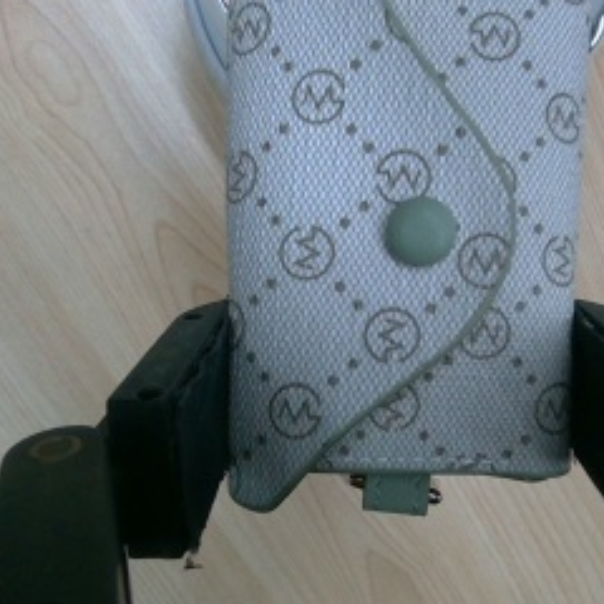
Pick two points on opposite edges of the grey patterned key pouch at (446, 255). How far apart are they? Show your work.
True span ≈ 5.2 cm
Edges: (229, 252), (571, 257)
Span in the image = √((571 − 229)² + (257 − 252)²) = 342 px
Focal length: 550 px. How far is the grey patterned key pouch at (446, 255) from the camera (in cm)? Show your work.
Depth = focal length × true span / span in the image = 550 × 5.2 / 342 = 8.4 cm
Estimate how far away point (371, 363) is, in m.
0.080
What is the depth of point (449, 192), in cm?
8.0
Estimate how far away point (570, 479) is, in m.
0.285
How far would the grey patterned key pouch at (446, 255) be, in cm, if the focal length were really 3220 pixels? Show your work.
Depth = focal length × true span / span in the image = 3220 × 5.2 / 342 = 49.0 cm
